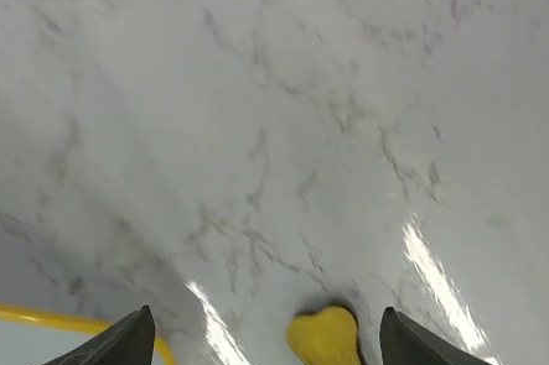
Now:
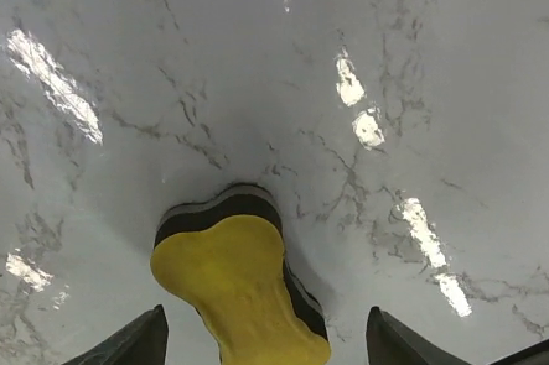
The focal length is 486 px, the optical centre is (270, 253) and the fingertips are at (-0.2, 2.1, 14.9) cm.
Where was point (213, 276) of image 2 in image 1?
[318, 345]
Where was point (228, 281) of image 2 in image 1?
[326, 349]
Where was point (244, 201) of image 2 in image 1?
[338, 306]
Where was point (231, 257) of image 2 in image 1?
[328, 333]
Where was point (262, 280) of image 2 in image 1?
[344, 350]
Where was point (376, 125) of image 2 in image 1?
[410, 273]
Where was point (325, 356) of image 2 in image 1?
out of view
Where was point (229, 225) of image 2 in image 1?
[328, 312]
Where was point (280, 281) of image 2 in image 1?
[355, 352]
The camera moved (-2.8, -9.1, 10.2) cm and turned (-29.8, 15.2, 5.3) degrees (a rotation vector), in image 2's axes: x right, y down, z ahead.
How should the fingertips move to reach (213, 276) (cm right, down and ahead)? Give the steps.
In image 1: (318, 345)
Lens distortion: small
Corrected for the turn = (318, 345) rotated by (29.8, -15.2, -5.3) degrees = (181, 85)
Parallax in y = 85 − 276 = -191 px
Pixels from centre = 85 − 253 = -168 px
Depth = (focal length × move down − pixels from centre × move ahead) ÷ parallax = (486 × (-9.1) − (-168) × 10.2) ÷ (-191) = (-4422.6 − (-1713.6)) ÷ (-191) = -2709 ÷ (-191) = 14.2 cm
Right of the camera = (x − centre x) × depth ÷ focal length = (213 − 270) × 14.2 ÷ 486 = -1.7 cm
Down from the camera = (y − centre y) × depth ÷ focal length = (276 − 253) × 14.2 ÷ 486 = 0.7 cm
Offset = (right, down, depth) − fingertips = (-1.7, 0.7, 14.2) − (-0.2, 2.1, 14.9) = (-1.5, -1.4, -0.7) cm
Would closing now pinch that exact spot? maybe
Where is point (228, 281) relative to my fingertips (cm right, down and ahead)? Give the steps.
In image 1: (326, 349)
Lens distortion: small
Corrected for the turn = (326, 349) rotated by (29.8, -15.2, -5.3) degrees = (190, 88)
Parallax in y = 88 − 281 = -193 px
Pixels from centre = 88 − 253 = -165 px
Depth = (focal length × move down − pixels from centre × move ahead) ÷ parallax = (486 × (-9.1) − (-165) × 10.2) ÷ (-193) = (-4422.6 − (-1683)) ÷ (-193) = -2739.6 ÷ (-193) = 14.2 cm
Right of the camera = (x − centre x) × depth ÷ focal length = (228 − 270) × 14.2 ÷ 486 = -1.2 cm
Down from the camera = (y − centre y) × depth ÷ focal length = (281 − 253) × 14.2 ÷ 486 = 0.8 cm
Offset = (right, down, depth) − fingertips = (-1.2, 0.8, 14.2) − (-0.2, 2.1, 14.9) = (-1.0, -1.3, -0.7) cm
Would closing now pinch that exact spot? maybe
